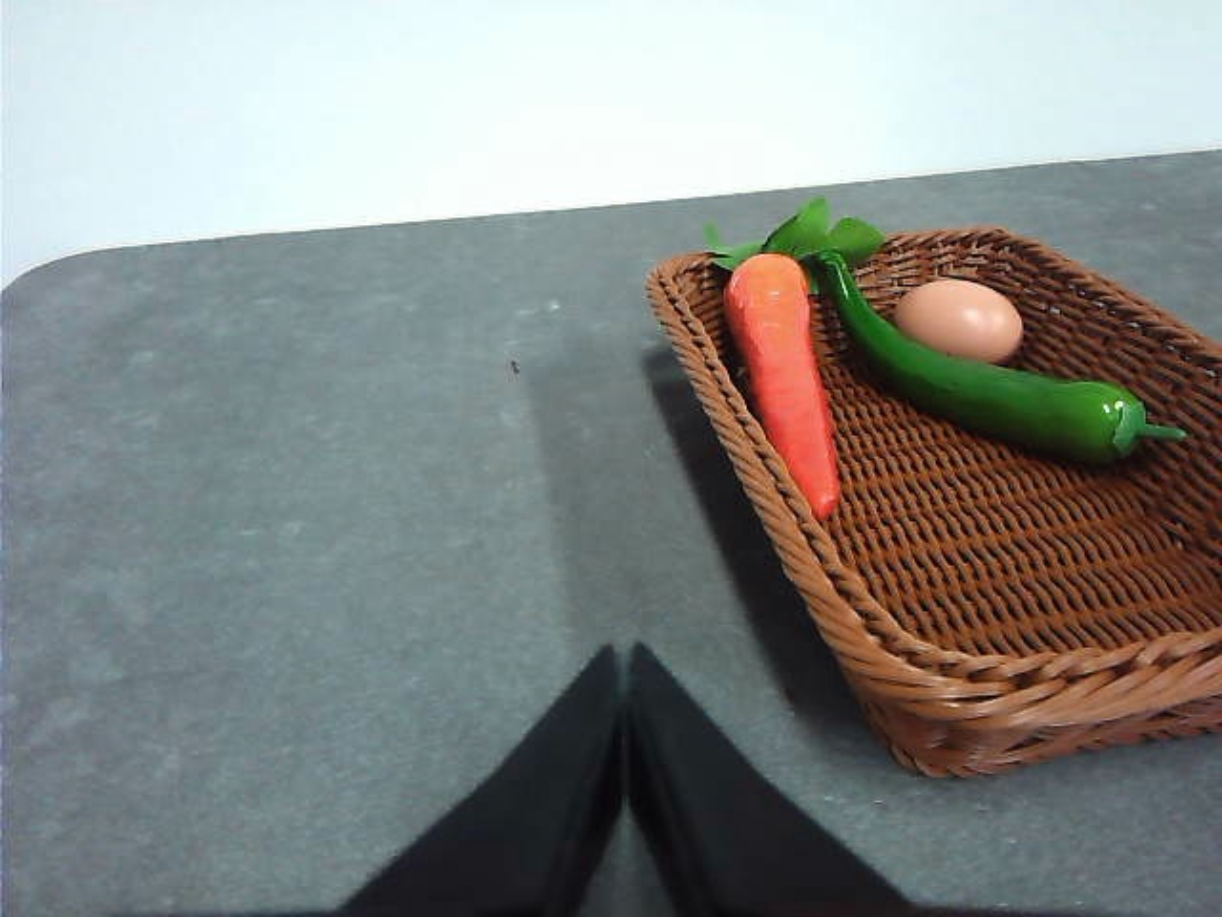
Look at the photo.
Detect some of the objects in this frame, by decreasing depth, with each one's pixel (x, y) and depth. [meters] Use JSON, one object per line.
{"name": "brown egg", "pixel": [970, 319], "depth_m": 0.401}
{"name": "red carrot", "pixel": [766, 295], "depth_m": 0.389}
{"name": "green chili pepper", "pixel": [1083, 421], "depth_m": 0.333}
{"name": "brown wicker basket", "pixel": [986, 604], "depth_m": 0.293}

